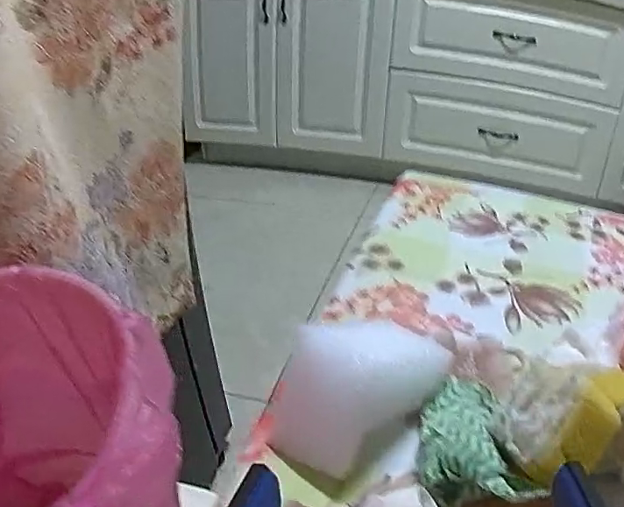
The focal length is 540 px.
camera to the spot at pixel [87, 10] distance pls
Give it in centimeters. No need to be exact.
42 cm
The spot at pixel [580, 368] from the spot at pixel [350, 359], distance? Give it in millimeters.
123 mm
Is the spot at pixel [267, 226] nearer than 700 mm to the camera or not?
no
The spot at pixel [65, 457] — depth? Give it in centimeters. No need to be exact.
37 cm
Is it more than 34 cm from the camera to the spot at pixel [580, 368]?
no
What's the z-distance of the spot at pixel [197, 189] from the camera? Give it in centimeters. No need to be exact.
192 cm
